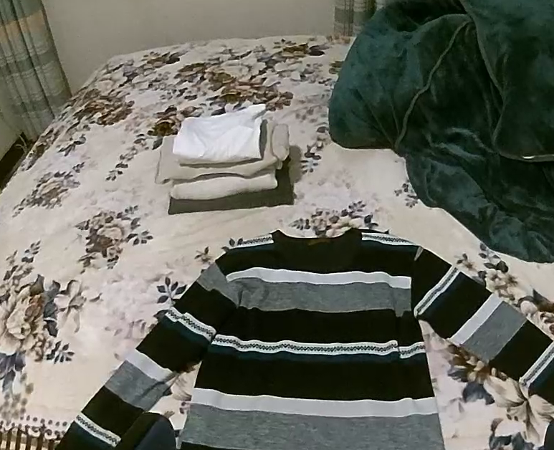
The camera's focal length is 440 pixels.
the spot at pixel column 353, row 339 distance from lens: 29.7 in
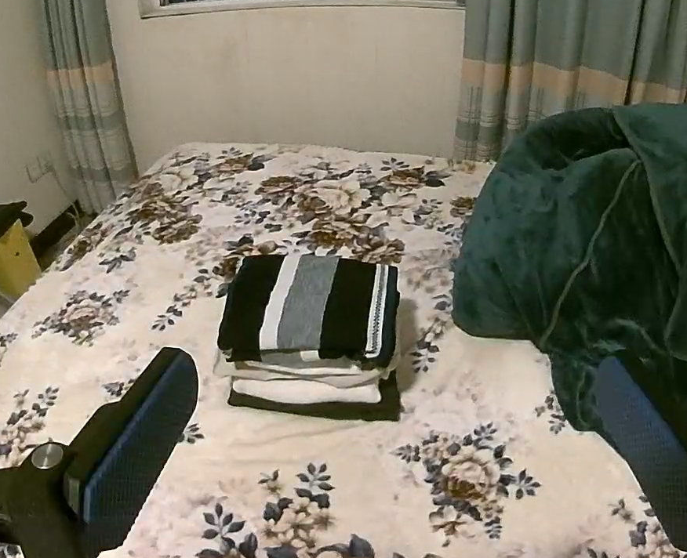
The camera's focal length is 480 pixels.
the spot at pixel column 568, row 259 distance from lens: 32.9 in
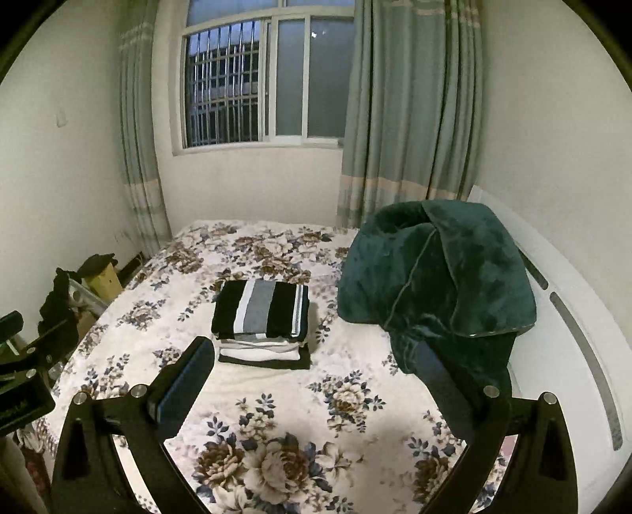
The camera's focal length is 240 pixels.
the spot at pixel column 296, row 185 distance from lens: 61.0 in
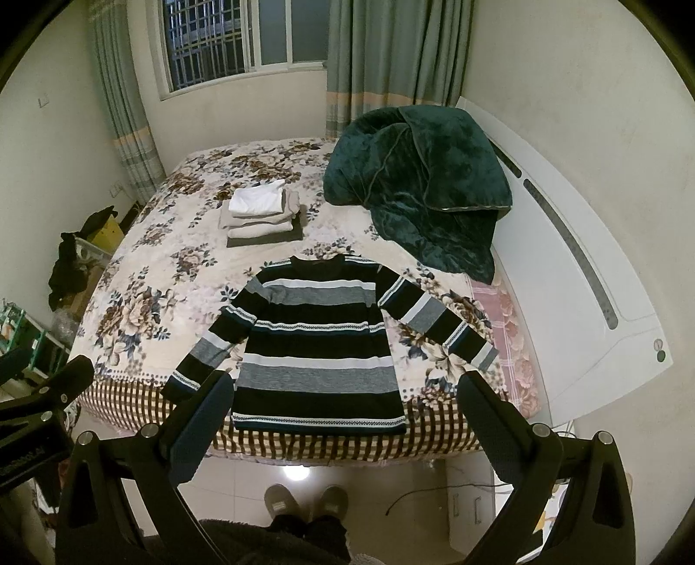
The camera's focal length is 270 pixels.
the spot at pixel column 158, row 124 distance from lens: 54.2 in
